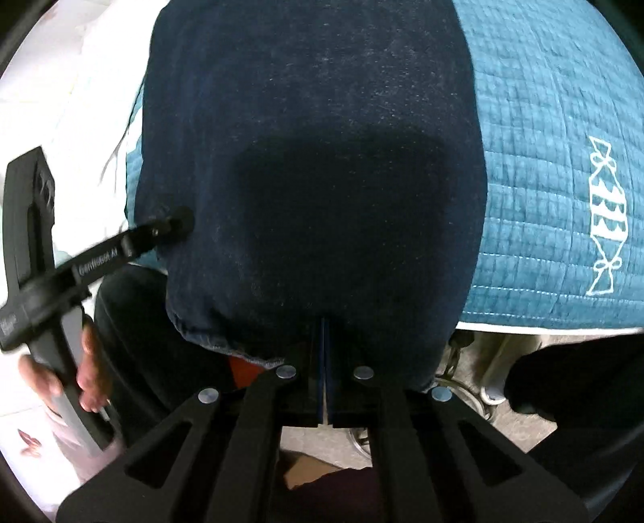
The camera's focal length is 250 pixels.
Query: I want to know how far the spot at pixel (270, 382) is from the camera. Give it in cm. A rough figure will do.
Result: About 7 centimeters
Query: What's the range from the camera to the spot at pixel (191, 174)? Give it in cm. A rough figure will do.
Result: About 13 centimeters
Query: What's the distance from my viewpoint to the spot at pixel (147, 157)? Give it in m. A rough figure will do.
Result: About 0.14 meters
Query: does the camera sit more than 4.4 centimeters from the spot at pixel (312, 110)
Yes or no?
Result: Yes
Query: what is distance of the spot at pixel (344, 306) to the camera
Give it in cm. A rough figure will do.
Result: About 10 centimeters
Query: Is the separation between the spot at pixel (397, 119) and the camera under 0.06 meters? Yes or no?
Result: No
